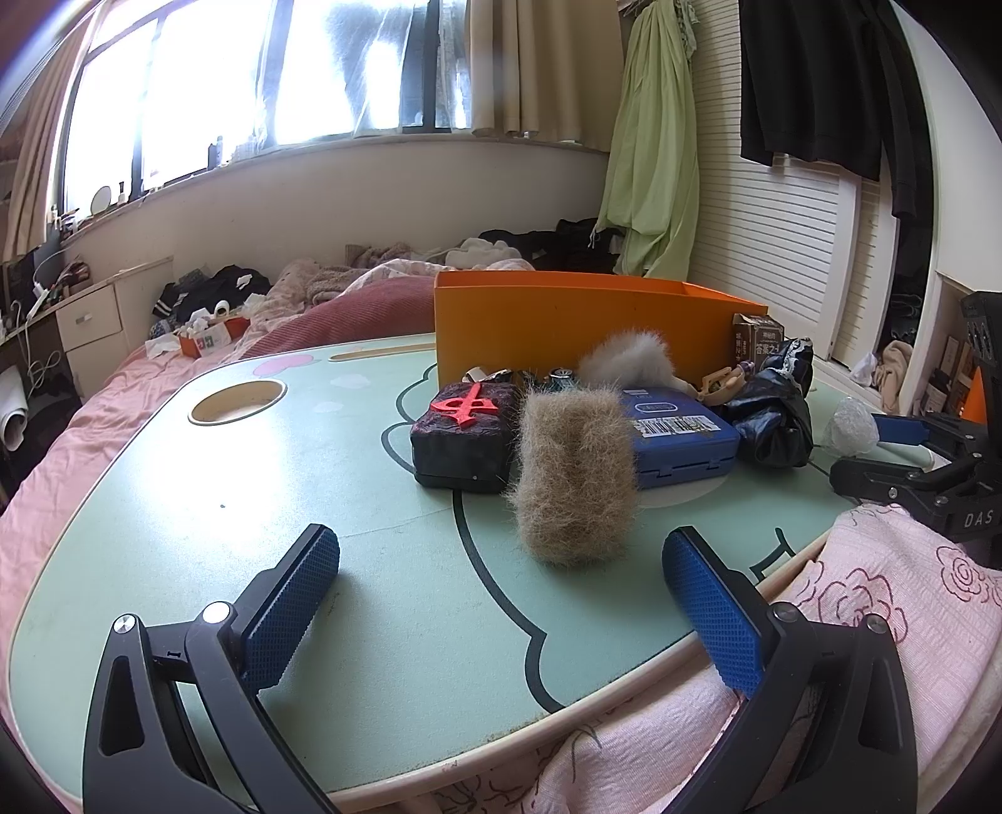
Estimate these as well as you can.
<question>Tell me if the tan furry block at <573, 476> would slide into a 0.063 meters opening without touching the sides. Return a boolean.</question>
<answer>True</answer>
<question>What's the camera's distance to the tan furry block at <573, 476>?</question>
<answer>About 10.5 centimeters</answer>
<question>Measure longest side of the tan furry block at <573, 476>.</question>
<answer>About 5.3 centimeters</answer>
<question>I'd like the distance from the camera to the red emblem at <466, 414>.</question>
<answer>About 14.6 centimeters</answer>
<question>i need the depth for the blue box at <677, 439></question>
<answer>About 14.3 centimeters</answer>
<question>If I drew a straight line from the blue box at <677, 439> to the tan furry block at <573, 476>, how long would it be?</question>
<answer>About 6.4 centimeters</answer>
